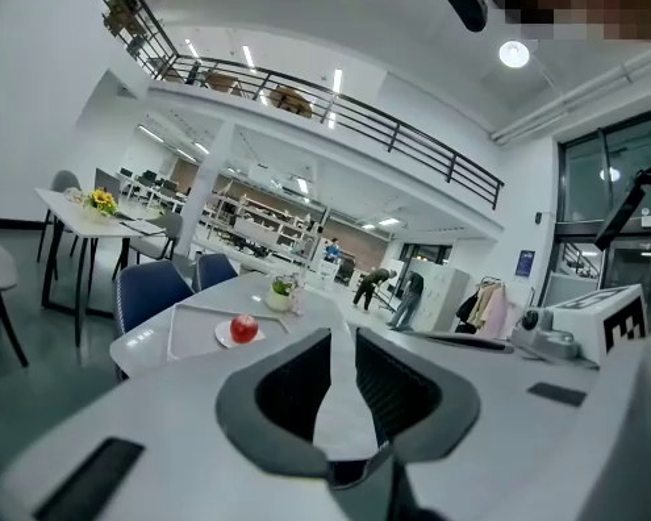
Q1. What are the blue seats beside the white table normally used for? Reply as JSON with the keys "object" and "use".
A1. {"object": "chair", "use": "sitting on"}

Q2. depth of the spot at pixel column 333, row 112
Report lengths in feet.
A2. 9 feet

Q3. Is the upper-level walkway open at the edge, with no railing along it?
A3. No, a dark railing runs along its edge.

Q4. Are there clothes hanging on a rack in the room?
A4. Yes, several garments are hanging on a rack on the right side.

